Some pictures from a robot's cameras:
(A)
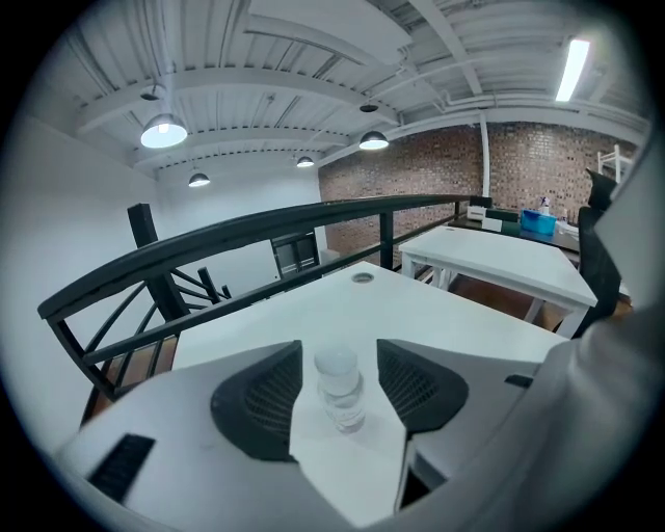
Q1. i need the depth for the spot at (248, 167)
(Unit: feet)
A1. 14.3

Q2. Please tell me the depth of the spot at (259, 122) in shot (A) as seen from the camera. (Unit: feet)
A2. 8.6

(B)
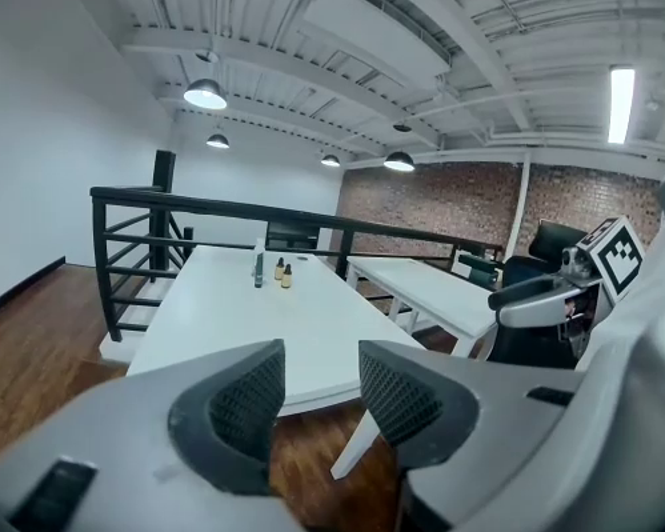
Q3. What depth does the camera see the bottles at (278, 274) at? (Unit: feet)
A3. 2.3

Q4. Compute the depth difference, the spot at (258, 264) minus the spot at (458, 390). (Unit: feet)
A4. 1.9

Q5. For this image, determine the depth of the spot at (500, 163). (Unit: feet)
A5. 8.8

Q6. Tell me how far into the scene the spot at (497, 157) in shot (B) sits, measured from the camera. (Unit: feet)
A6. 8.5

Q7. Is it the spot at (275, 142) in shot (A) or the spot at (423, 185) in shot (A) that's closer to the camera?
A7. spot at (423, 185) in shot (A)

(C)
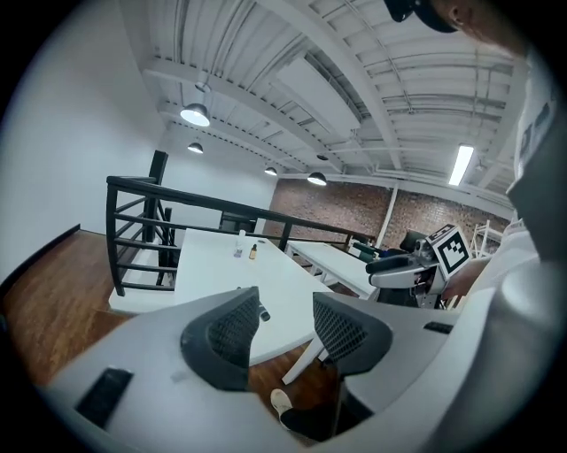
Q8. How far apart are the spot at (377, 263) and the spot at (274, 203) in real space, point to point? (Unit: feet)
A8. 23.4

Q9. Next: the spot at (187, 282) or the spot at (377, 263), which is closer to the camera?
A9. spot at (377, 263)

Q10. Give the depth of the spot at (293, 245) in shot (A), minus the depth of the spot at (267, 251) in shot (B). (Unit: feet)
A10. 17.6

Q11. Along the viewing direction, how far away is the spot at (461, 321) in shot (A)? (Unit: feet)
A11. 0.8

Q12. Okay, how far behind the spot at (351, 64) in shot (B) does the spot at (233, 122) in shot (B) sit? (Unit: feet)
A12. 8.5

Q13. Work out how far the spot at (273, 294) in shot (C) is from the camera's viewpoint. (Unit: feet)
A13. 1.5

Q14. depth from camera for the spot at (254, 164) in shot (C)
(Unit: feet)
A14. 19.9

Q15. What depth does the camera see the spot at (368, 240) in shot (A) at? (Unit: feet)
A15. 16.8

